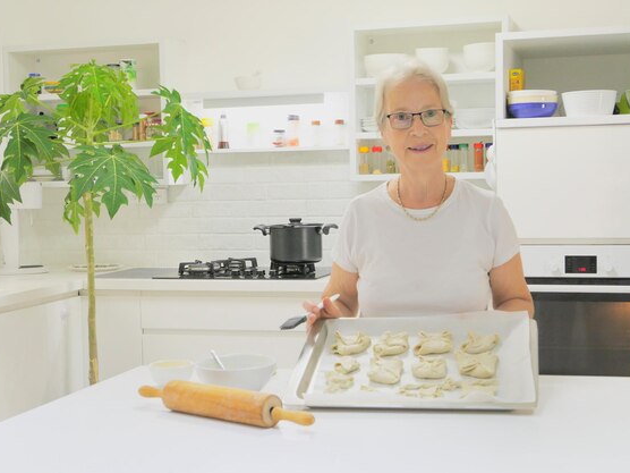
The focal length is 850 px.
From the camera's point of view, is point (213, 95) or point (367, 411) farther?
point (213, 95)

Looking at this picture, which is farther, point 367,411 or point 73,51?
point 73,51

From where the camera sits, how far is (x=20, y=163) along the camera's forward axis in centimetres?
348

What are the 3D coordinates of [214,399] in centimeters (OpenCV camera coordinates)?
(-19, 31, 164)

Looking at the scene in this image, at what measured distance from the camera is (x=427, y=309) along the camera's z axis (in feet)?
7.27

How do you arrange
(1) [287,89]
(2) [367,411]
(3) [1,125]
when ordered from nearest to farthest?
(2) [367,411] → (3) [1,125] → (1) [287,89]

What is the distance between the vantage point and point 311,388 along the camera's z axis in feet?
5.75

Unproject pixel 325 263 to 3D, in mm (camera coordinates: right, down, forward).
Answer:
(58, 147, 4597)

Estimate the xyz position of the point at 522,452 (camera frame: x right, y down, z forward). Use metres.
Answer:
(0.34, 0.36, 1.40)

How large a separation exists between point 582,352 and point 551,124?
1.00 meters

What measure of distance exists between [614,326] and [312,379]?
226 centimetres

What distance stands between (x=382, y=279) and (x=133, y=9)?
315cm

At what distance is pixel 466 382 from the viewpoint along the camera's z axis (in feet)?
5.57

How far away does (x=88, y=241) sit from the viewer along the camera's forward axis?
3.64 metres

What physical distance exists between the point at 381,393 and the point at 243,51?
10.9 feet

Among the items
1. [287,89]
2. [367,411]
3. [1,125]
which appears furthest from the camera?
[287,89]

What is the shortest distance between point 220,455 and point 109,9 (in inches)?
155

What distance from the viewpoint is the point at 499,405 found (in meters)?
1.62

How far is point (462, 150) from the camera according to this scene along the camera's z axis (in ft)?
13.6

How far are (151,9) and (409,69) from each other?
2927 millimetres

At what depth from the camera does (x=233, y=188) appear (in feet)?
15.5

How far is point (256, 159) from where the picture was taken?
4683mm
